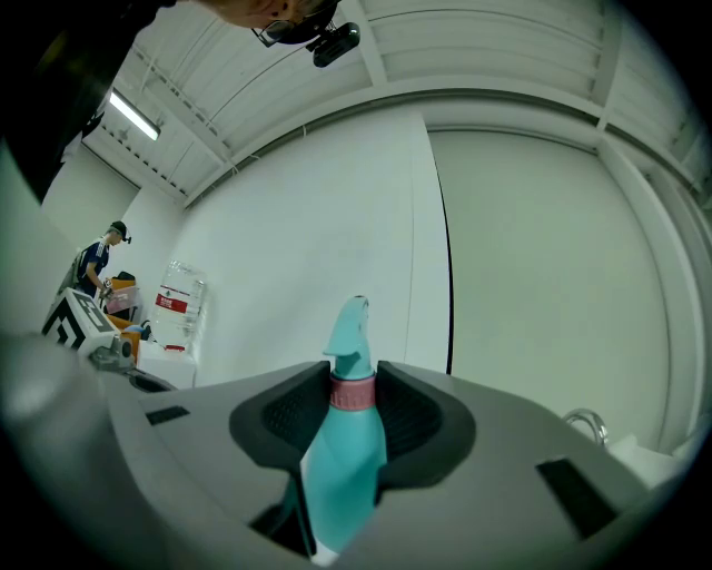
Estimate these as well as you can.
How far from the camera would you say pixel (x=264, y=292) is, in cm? It's roughly 58.3 centimeters from the lens.
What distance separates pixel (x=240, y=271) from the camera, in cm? That's 69.7 centimeters.
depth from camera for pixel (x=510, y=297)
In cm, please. About 42.7 centimeters from the camera.
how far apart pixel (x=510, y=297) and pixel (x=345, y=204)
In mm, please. 661 millimeters or so.
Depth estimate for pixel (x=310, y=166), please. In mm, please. Looks like 842 millimeters.
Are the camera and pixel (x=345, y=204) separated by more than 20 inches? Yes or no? Yes
